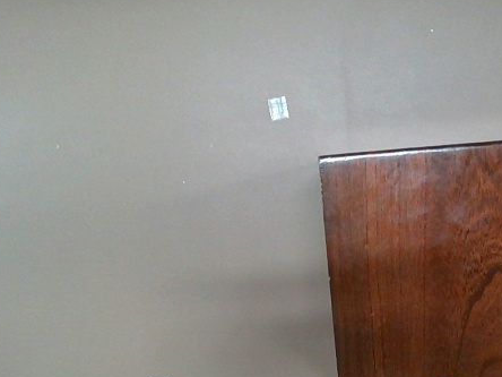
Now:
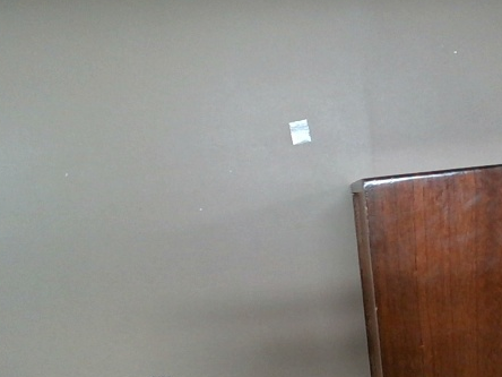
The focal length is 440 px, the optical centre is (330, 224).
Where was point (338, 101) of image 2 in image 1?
[316, 78]
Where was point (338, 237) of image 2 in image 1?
[314, 210]
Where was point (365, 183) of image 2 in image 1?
[321, 161]
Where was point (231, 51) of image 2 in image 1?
[212, 27]
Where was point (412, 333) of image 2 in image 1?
[362, 302]
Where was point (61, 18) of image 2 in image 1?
out of view
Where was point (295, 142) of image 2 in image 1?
[274, 118]
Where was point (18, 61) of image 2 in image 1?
[9, 35]
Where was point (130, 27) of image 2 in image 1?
[115, 3]
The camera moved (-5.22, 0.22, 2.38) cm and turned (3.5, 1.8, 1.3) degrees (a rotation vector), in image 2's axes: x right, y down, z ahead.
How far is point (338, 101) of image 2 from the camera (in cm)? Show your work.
Same point in image 1: (316, 78)
Lens distortion: small
Without the rotation = (316, 78) rotated by (-3.5, -1.8, -1.3) degrees = (300, 108)
Parallax in x = 300 - 338 = -38 px
Pixels from centre = 300 - 330 = -30 px
Depth = (focal length * move right - pixels from centre * move ahead) / parallax = (440 * (-5.22) - (-30) * 2.38) / (-38) = (-2296.8 - (-71.4)) / (-38) = -2225.4 / (-38) = 58.6 cm
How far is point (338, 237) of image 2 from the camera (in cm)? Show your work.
Same point in image 1: (314, 210)
Lens distortion: small
Without the rotation = (314, 210) rotated by (-3.5, -1.8, -1.3) degrees = (300, 237)
Parallax in x = 300 - 338 = -38 px
Pixels from centre = 300 - 330 = -30 px
Depth = (focal length * move right - pixels from centre * move ahead) / parallax = (440 * (-5.22) - (-30) * 2.38) / (-38) = (-2296.8 - (-71.4)) / (-38) = -2225.4 / (-38) = 58.6 cm
